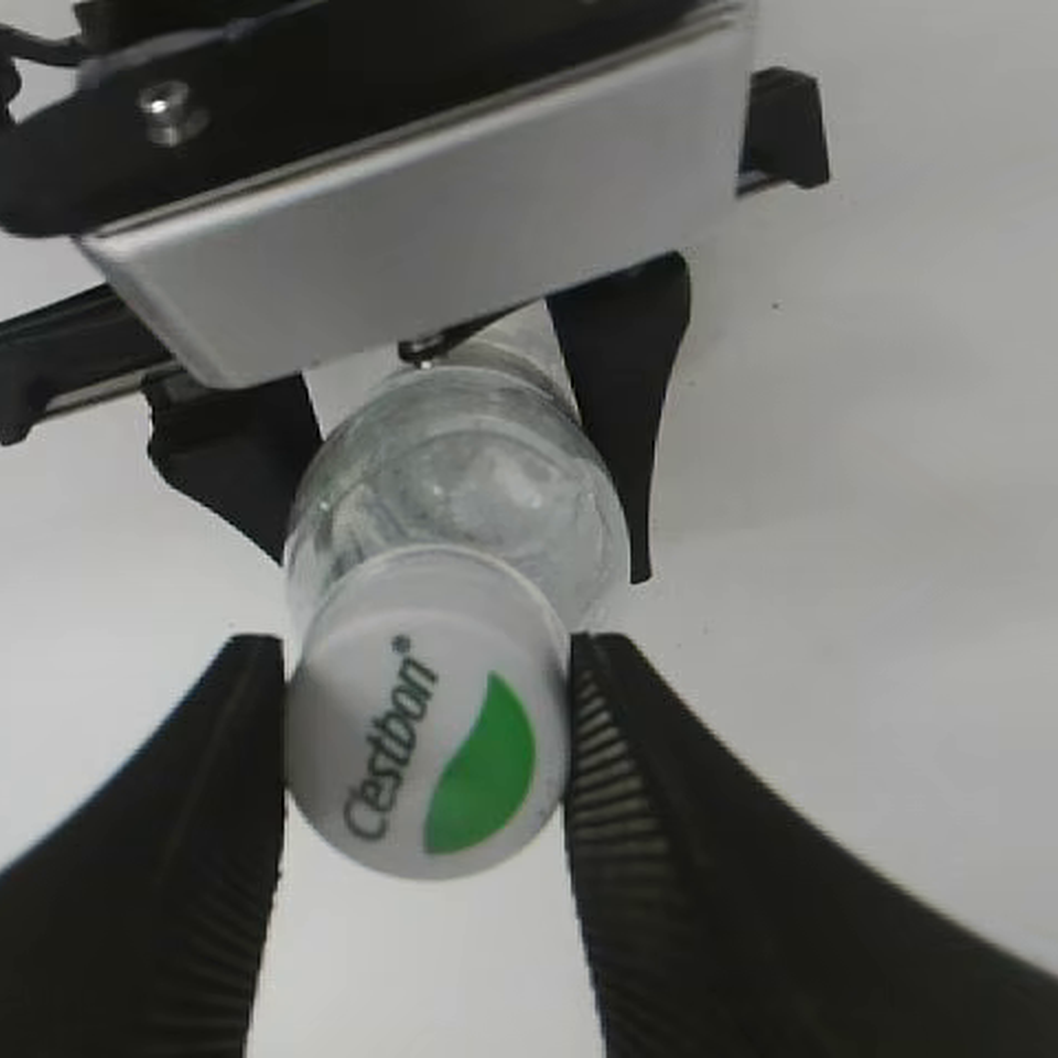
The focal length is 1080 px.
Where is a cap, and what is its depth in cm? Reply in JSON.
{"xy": [424, 746], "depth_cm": 11.7}
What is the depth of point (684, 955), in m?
0.07
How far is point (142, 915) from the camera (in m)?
0.07
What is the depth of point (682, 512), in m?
0.31
